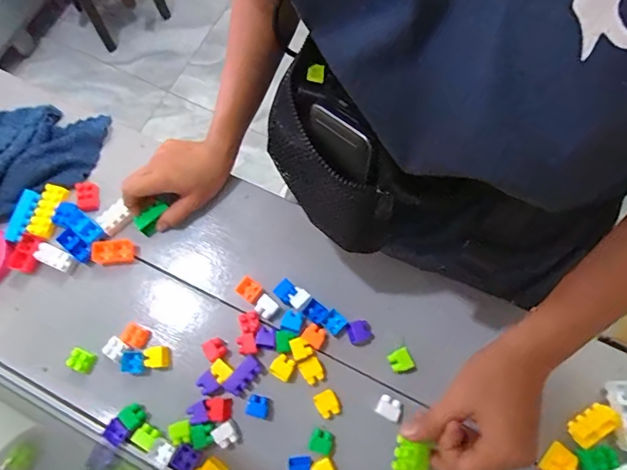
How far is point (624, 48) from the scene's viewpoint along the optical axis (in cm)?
15.7

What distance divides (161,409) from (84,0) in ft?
4.93

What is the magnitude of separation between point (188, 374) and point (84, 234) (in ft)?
0.63

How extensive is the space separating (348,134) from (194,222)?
0.861 feet

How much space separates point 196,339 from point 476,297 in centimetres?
29.6

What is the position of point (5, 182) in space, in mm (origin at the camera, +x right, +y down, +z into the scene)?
(-345, -59, 472)

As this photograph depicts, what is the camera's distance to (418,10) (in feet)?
0.65

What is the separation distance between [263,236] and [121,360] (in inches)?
7.65

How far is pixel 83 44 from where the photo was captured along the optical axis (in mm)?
1576

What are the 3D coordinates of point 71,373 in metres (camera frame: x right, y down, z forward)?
(-0.249, 0.142, 0.436)

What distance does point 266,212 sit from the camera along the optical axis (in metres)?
0.49

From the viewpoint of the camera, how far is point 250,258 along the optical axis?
19.19 inches

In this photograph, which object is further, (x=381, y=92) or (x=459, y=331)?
(x=459, y=331)

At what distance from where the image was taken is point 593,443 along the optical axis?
1.353ft

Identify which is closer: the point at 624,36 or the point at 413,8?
the point at 624,36

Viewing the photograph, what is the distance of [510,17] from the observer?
0.18 meters

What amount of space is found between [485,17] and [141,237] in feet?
1.33

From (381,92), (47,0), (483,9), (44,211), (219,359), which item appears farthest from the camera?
(47,0)

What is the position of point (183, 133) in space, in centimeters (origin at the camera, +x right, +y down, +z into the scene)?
(-44.1, -34.3, 146.0)

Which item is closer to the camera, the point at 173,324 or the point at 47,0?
the point at 173,324

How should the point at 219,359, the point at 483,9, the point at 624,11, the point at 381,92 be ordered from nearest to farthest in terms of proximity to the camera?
the point at 624,11
the point at 483,9
the point at 381,92
the point at 219,359

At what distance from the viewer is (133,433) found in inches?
15.76

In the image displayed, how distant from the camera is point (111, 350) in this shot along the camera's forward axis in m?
0.43
